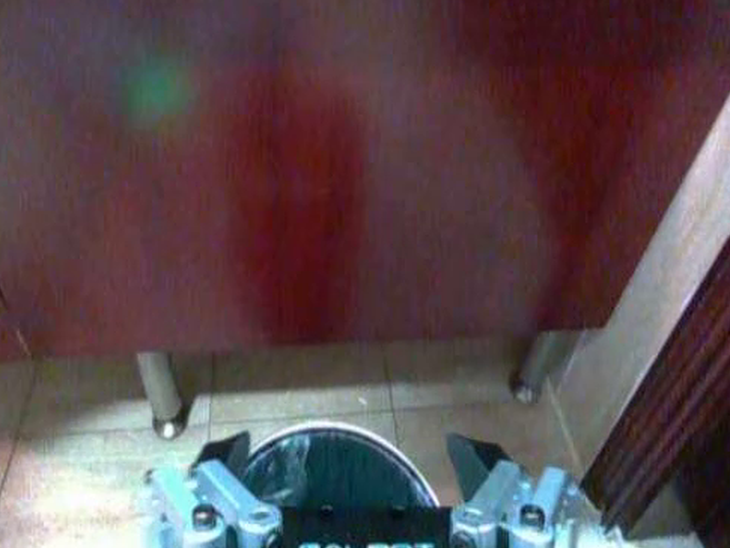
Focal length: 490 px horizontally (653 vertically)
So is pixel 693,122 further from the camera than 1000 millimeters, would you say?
No.
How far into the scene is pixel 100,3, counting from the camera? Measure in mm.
352 millimeters.
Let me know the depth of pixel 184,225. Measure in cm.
About 46.5 centimeters.
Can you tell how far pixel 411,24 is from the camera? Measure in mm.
Pixel 411,24 sits about 402 millimeters away.
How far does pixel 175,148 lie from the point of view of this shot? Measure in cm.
Roughly 42.2 centimeters.
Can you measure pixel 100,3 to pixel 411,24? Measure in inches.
About 9.4 inches apart.
